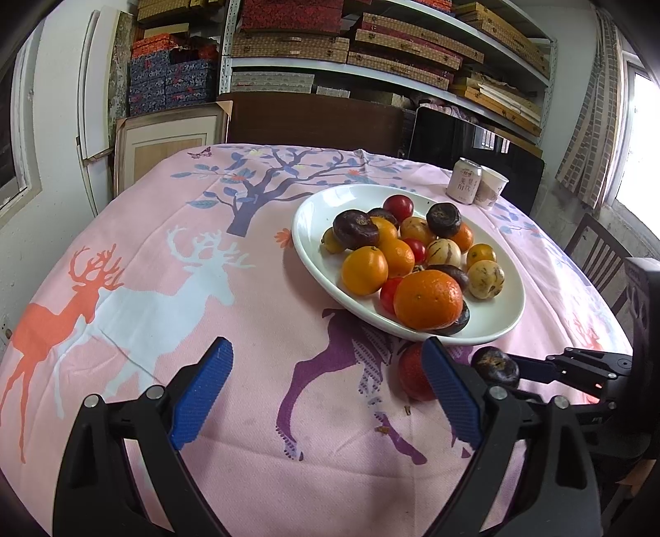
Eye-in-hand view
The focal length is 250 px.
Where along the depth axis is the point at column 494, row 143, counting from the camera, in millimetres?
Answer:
1017
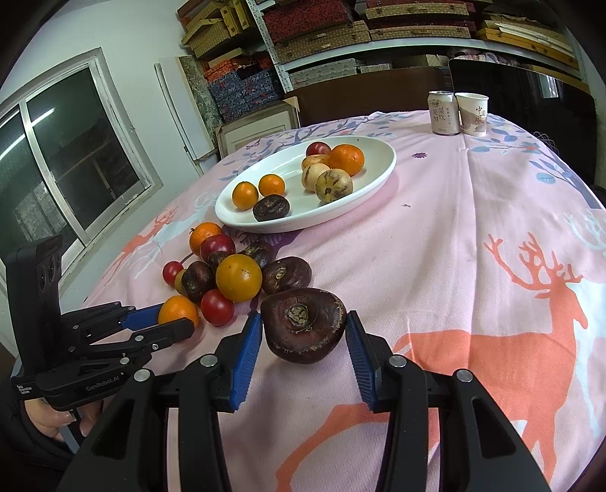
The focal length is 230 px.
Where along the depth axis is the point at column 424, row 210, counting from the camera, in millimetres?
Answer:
214
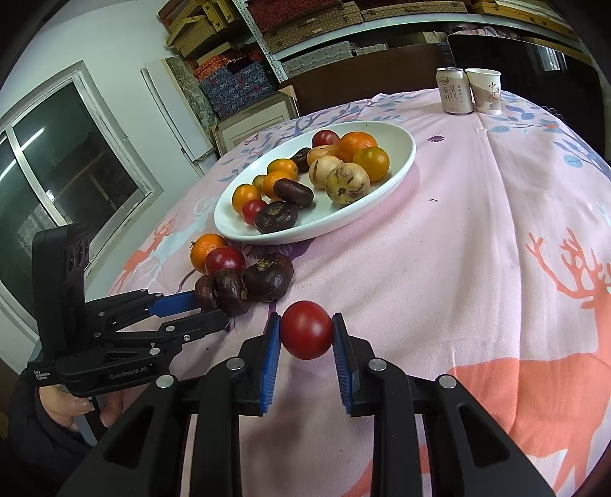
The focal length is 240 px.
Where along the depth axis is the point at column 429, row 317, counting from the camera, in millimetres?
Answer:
125
